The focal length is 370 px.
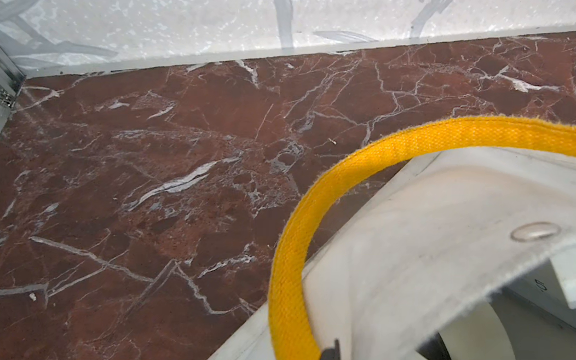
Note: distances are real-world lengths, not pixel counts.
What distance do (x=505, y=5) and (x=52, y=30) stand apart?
651 mm

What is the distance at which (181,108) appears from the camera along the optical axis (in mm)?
503

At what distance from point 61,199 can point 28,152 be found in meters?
0.09

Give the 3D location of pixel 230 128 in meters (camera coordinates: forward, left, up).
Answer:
(0.476, 0.065, 0.061)

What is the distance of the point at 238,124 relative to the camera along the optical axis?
47.8cm

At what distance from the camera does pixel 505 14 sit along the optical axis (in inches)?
20.68

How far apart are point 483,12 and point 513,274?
56.7 cm

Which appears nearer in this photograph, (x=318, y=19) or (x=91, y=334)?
(x=91, y=334)

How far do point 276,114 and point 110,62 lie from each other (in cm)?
27.7

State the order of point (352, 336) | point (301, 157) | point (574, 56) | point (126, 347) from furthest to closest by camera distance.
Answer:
point (574, 56) > point (301, 157) > point (126, 347) > point (352, 336)

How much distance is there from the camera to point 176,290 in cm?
37.9

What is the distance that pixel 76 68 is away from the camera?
0.57 metres

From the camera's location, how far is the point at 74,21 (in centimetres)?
54.0

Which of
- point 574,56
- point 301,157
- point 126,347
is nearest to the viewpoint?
point 126,347

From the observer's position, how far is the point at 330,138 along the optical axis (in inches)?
17.67

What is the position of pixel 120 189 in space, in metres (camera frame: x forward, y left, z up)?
(0.449, 0.176, -0.008)

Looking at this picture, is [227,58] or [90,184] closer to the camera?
[90,184]

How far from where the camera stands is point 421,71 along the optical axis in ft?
1.61

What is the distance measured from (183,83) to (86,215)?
193mm

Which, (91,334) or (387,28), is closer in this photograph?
(91,334)

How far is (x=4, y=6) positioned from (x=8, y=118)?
0.13 meters

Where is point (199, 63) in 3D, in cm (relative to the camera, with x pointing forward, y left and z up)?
(54.5, 11.7, 15.5)

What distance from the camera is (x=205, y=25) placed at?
546 mm
